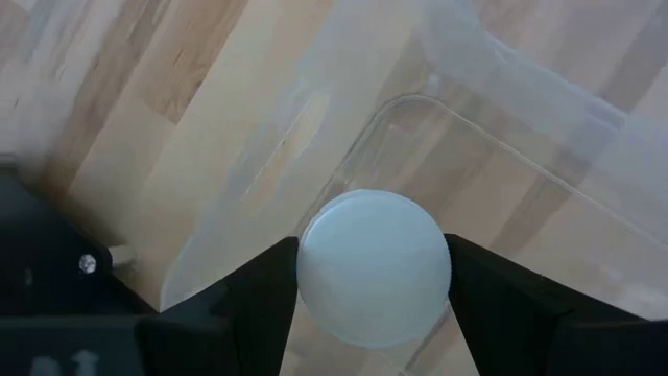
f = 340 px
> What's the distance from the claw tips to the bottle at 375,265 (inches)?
About 0.6 inches from the bottle at 375,265.
